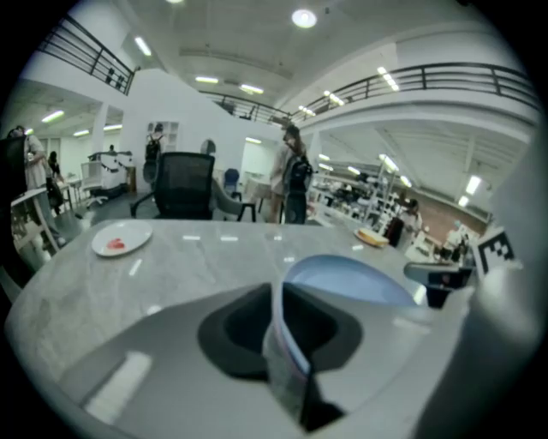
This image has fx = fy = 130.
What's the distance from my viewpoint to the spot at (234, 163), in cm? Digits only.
351.0
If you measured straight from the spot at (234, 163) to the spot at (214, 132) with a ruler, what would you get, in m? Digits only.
1.032
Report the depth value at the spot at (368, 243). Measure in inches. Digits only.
18.8
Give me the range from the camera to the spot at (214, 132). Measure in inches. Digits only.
114.8
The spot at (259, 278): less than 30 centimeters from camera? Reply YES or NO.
YES
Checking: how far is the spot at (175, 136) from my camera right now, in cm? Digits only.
242.6
